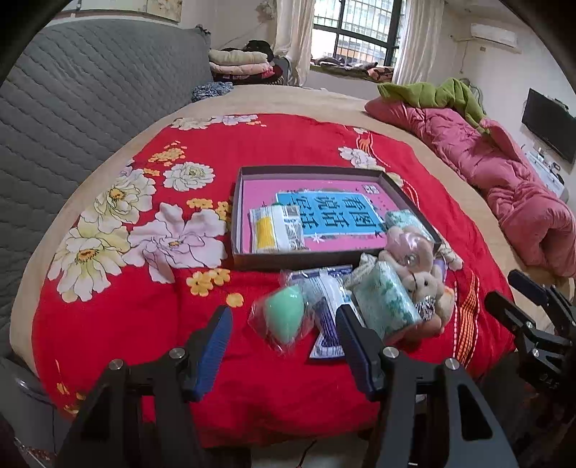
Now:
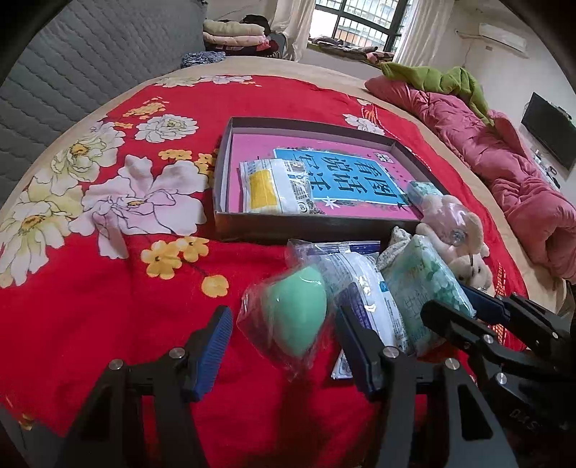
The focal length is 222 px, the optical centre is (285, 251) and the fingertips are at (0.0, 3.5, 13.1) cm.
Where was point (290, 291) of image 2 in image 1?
[278, 301]
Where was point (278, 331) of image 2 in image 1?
[272, 326]
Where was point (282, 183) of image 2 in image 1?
[279, 227]
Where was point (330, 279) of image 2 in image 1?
[309, 294]
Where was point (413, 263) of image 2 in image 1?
[374, 282]
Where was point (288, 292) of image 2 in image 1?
[277, 302]
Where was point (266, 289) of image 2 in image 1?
[265, 300]
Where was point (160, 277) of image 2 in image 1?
[199, 294]
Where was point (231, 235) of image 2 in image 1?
[244, 266]
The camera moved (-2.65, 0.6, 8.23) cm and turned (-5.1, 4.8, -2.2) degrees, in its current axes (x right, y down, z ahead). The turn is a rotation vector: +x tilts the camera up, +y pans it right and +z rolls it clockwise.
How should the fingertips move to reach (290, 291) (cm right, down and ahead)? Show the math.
Match in image 1: (278, 301)
Lens distortion: small
Corrected for the turn = (278, 301) rotated by (5.1, -4.8, 2.2) degrees = (258, 280)
Shift in x = 258 - 290 = -32 px
Pixels from centre = 258 - 285 = -27 px
Depth = (focal length * move right - pixels from centre * move ahead) / shift = (222 * (-2.65) - (-27) * 8.23) / (-32) = (-588.3 - (-222.21)) / (-32) = -366.09 / (-32) = 11.4 cm
Right of the camera = (x - centre x) * depth / focal length = (290 - 285) * 11.4 / 222 = 0.3 cm
Down from the camera = (y - centre y) * depth / focal length = (291 - 251) * 11.4 / 222 = 2.1 cm
Offset = (right, down, depth) - fingertips = (0.3, 2.1, 11.4) - (0.0, 3.5, 13.1) = (0.3, -1.4, -1.7) cm
Between the fingers? maybe
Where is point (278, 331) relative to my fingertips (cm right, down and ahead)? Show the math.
Match in image 1: (272, 326)
Lens distortion: small
Corrected for the turn = (272, 326) rotated by (5.1, -4.8, 2.2) degrees = (251, 304)
Shift in x = 251 - 278 = -27 px
Pixels from centre = 251 - 285 = -34 px
Depth = (focal length * move right - pixels from centre * move ahead) / shift = (222 * (-2.65) - (-34) * 8.23) / (-27) = (-588.3 - (-279.82)) / (-27) = -308.48 / (-27) = 11.4 cm
Right of the camera ≈ -0.4 cm
Down from the camera ≈ 4.3 cm
Offset = (right, down, depth) - fingertips = (-0.4, 4.3, 11.4) - (0.0, 3.5, 13.1) = (-0.4, 0.8, -1.7) cm
Between the fingers? yes
